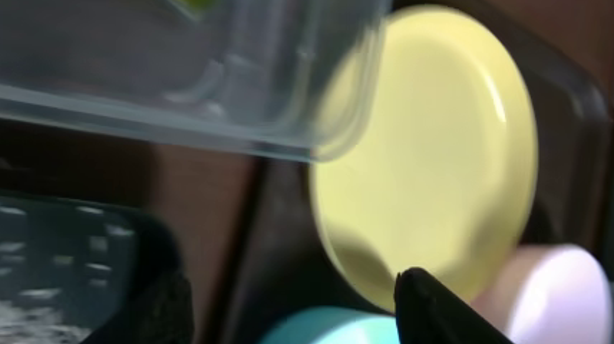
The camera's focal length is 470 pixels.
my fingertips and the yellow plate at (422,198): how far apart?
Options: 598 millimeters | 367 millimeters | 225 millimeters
225 millimeters
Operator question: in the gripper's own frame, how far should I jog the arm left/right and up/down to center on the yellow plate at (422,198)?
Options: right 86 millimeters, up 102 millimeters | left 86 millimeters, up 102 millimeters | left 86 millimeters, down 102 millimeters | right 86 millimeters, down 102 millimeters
right 86 millimeters, down 102 millimeters
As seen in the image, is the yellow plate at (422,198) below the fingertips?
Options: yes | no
no
